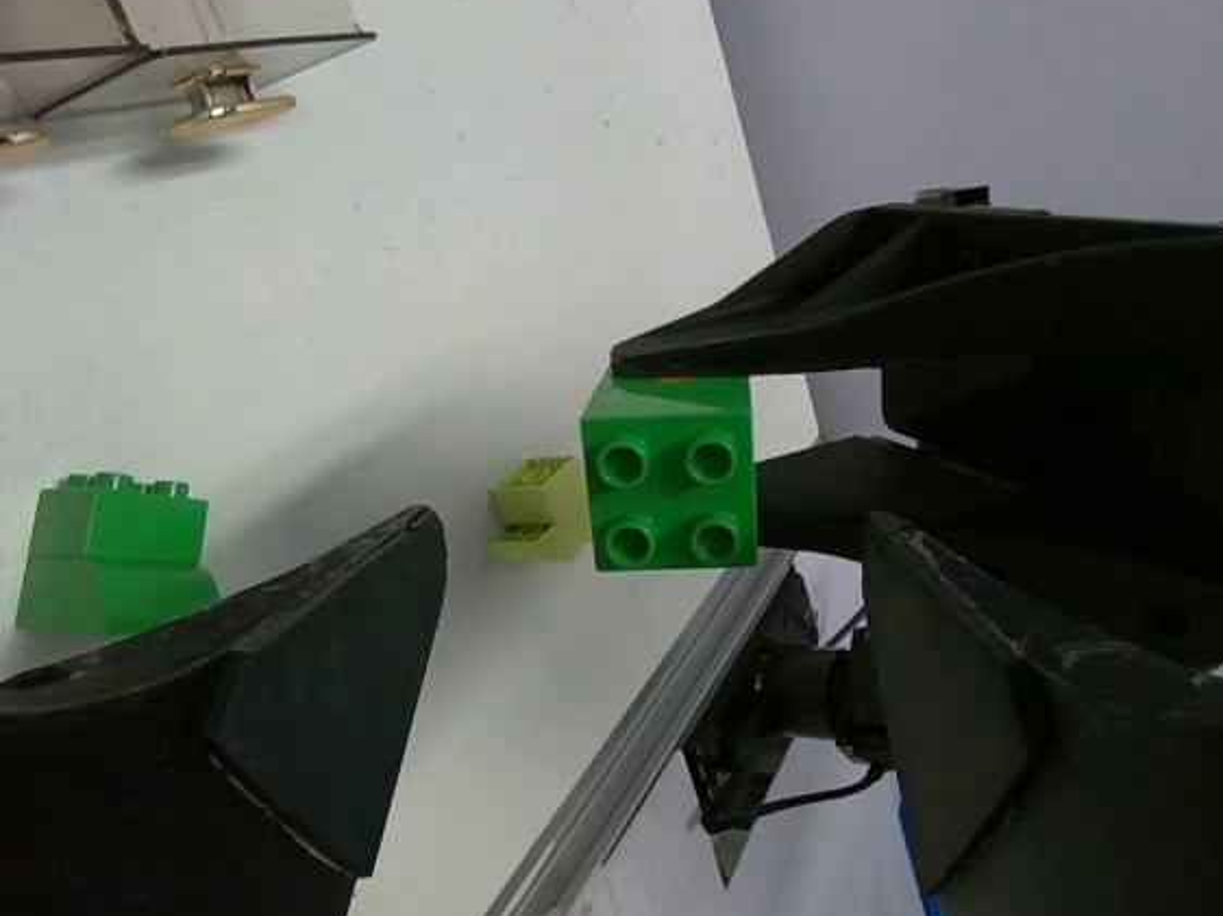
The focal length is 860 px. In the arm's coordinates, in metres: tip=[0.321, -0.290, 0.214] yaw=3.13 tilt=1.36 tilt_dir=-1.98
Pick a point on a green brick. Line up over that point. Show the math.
Green brick: at (109, 516)
Where the gripper would land: (137, 562)
Gap right in the picture ≈ -0.007 m
Gap up in the picture ≈ 0.012 m
Picture right, in the arm's axes = (cos(yaw), sin(yaw)) = (cos(3.13), sin(3.13)) = (-1.000, 0.012)
Picture up, in the arm's axes = (-sin(yaw), cos(yaw)) = (-0.012, -1.000)
Move = gap right · picture right + gap up · picture up = -0.007 · (-1.000, 0.012) + 0.012 · (-0.012, -1.000) = (0.007, -0.012) m
Target = tip + move = (0.321, -0.290) + (0.007, -0.012) = (0.328, -0.302) m
Length of the move = √(0.007² + (-0.012)²) = 0.014 m
Lined up before moving (within 0.02 m)? 0.014 < 0.02, so yes
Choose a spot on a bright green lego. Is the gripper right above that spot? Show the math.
Bright green lego: at (669, 444)
Where the gripper would land: (137, 562)
Gap right in the picture ≈ 0.005 m
Gap up in the picture ≈ 0.015 m
Picture right, in the arm's axes = (cos(yaw), sin(yaw)) = (cos(3.13), sin(3.13)) = (-1.000, 0.012)
Picture up, in the arm's axes = (-sin(yaw), cos(yaw)) = (-0.012, -1.000)
Move = gap right · picture right + gap up · picture up = 0.005 · (-1.000, 0.012) + 0.015 · (-0.012, -1.000) = (-0.005, -0.015) m
Target = tip + move = (0.321, -0.290) + (-0.005, -0.015) = (0.316, -0.305) m
Length of the move = √((-0.005)² + (-0.015)²) = 0.016 m
Lined up (within 0.02 m)? 0.016 < 0.02, so yes
